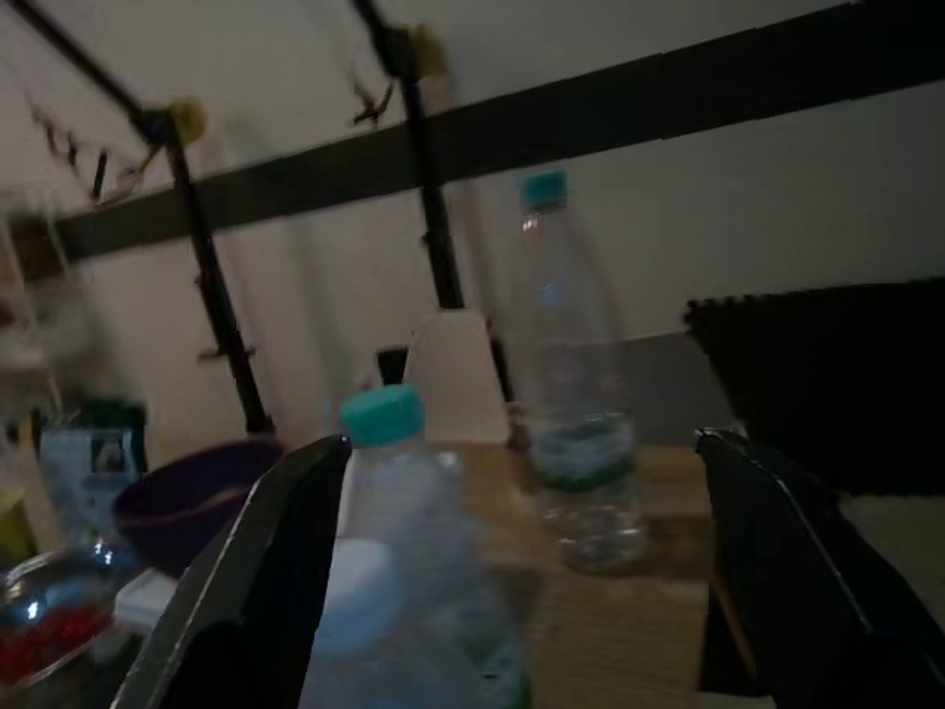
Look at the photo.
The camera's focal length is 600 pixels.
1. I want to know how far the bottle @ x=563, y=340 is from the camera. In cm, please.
34.6 centimeters
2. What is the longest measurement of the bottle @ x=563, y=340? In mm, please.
259 millimeters
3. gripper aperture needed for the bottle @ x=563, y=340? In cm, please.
6.7 centimeters
